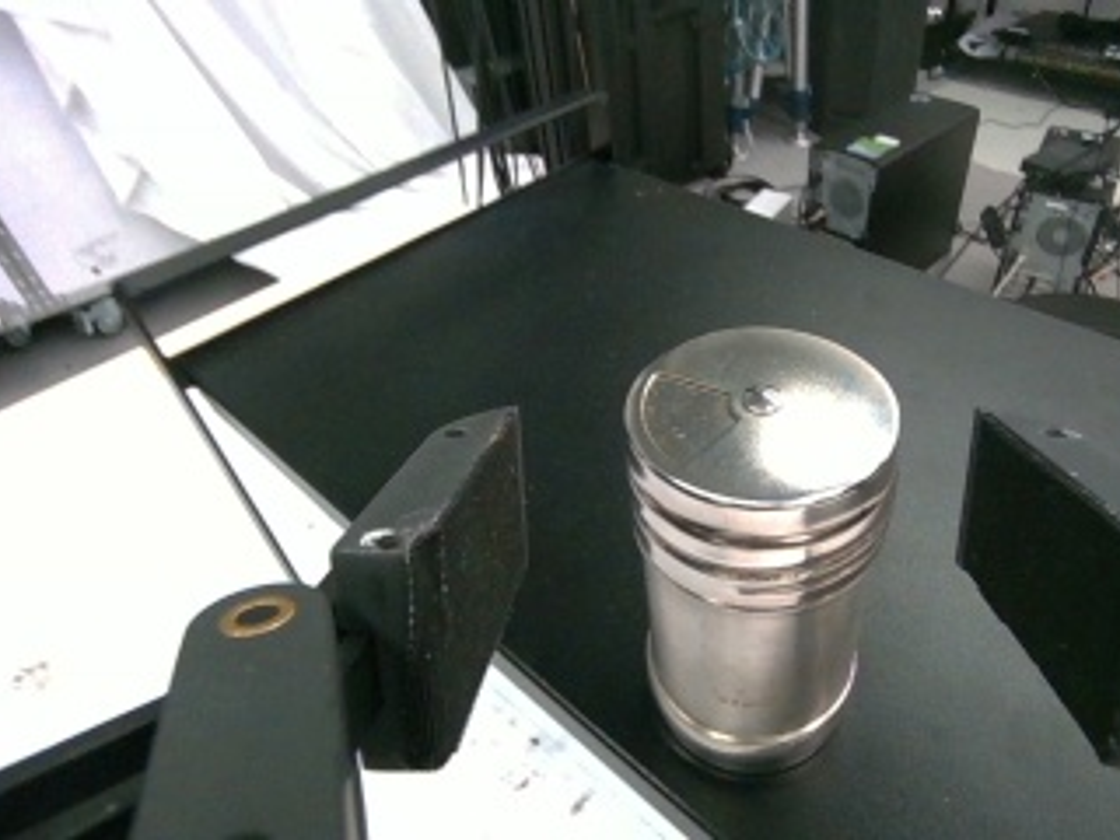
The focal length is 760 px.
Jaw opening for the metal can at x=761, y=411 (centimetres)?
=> I'd put it at 3.5 centimetres.
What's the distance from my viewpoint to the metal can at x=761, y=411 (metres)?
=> The depth is 0.112 metres.
